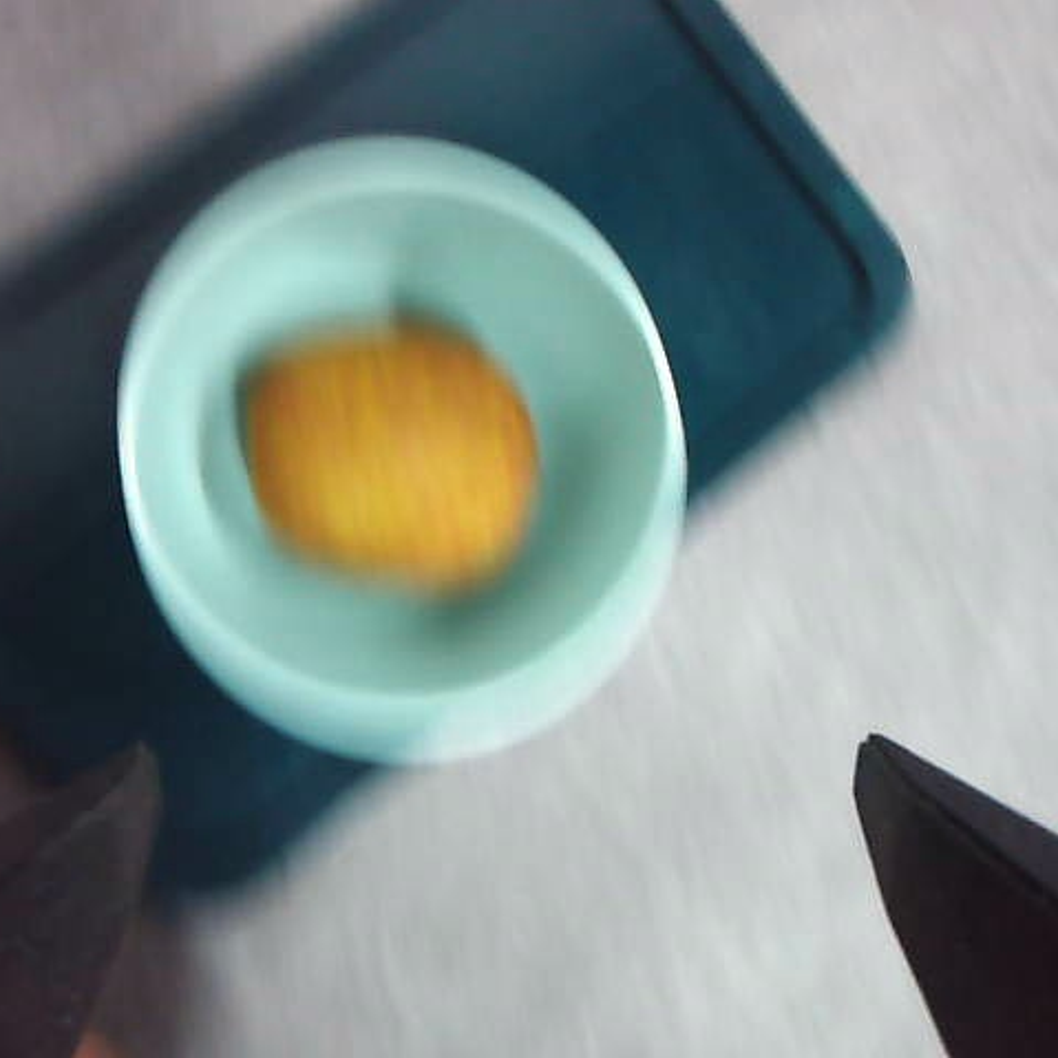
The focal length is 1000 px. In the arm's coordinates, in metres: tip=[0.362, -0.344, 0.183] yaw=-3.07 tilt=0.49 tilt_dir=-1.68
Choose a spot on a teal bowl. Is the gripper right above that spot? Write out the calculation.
Teal bowl: at (358, 228)
Spot straight below the gripper: (470, 711)
Error right in the image ≈ -0.027 m
Error up in the image ≈ 0.114 m
Image right, in the arm's axes = (cos(yaw), sin(yaw)) = (cos(-3.07), sin(-3.07)) = (-0.997, -0.072)
Image up, in the arm's axes = (-sin(yaw), cos(yaw)) = (0.072, -0.997)
Move = error right * image right + error up * image up = -0.027 * (-0.997, -0.072) + 0.114 * (0.072, -0.997) = (0.035, -0.112) m
New position = tip + move = (0.362, -0.344) + (0.035, -0.112) = (0.397, -0.456) m
Length of the move = sqrt(0.035^2 + (-0.112)^2) = 0.117 m
Lined up (within 0.02 m)? 0.117 >= 0.02, so no
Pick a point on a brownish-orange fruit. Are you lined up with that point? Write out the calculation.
Brownish-orange fruit: at (394, 451)
Spot straight below the gripper: (470, 711)
Error right in the image ≈ -0.018 m
Error up in the image ≈ 0.059 m
Image right, in the arm's axes = (cos(yaw), sin(yaw)) = (cos(-3.07), sin(-3.07)) = (-0.997, -0.072)
Image up, in the arm's axes = (-sin(yaw), cos(yaw)) = (0.072, -0.997)
Move = error right * image right + error up * image up = -0.018 * (-0.997, -0.072) + 0.059 * (0.072, -0.997) = (0.022, -0.058) m
New position = tip + move = (0.362, -0.344) + (0.022, -0.058) = (0.384, -0.402) m
Length of the move = sqrt(0.022^2 + (-0.058)^2) = 0.062 m
Lined up (within 0.02 m)? 0.062 >= 0.02, so no
